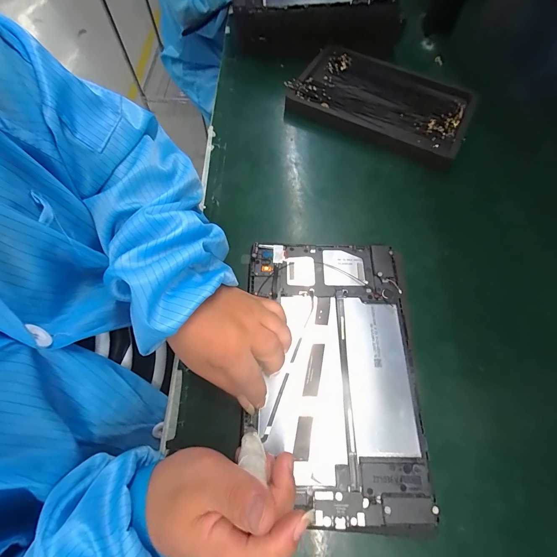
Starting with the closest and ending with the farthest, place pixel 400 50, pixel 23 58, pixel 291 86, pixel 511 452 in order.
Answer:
pixel 23 58, pixel 511 452, pixel 291 86, pixel 400 50

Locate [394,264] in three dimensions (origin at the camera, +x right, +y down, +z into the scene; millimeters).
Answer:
(122, -15, 316)

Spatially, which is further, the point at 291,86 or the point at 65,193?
the point at 291,86

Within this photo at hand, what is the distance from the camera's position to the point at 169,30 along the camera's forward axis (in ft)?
2.37

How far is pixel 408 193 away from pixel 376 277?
145 millimetres

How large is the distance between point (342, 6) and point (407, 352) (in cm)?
49.1

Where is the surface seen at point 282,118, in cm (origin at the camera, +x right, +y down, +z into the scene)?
(0.7, -23.7, 44.6)

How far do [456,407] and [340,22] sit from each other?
53.9 cm

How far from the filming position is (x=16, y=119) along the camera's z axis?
190 millimetres

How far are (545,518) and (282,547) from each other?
0.23 metres

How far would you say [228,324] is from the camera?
9.09 inches

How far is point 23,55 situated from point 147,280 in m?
0.17

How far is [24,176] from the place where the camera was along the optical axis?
7.87 inches

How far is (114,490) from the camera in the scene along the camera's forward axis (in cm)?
19.5

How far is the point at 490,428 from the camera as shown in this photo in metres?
0.27

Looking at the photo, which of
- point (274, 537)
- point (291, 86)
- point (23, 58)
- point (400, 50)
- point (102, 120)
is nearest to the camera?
point (274, 537)

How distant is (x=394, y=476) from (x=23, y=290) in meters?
0.30

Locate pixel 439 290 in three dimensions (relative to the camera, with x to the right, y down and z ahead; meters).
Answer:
(0.179, 0.013, 0.336)

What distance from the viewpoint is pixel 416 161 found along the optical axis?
39.6 cm

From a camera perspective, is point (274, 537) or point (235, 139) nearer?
point (274, 537)

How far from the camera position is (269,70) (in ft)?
1.62

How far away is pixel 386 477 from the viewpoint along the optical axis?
0.23 meters

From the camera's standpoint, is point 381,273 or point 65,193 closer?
point 65,193
